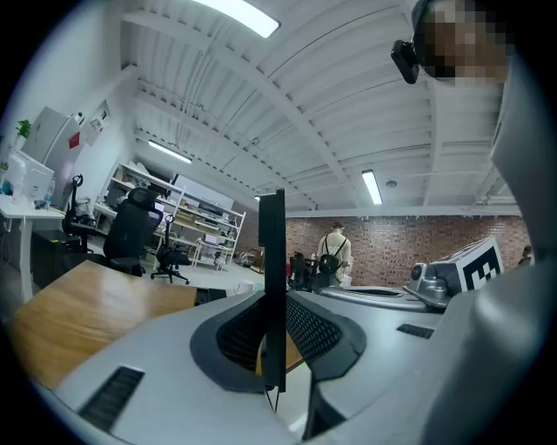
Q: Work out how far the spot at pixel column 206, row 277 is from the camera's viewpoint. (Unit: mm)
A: 2594
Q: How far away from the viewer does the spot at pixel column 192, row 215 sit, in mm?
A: 3133
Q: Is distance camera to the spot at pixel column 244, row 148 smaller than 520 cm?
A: yes
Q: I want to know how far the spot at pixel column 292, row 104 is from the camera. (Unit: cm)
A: 141.4
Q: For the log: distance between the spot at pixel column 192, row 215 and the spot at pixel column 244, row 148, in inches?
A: 86.6
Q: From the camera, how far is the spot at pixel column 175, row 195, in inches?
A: 173.6
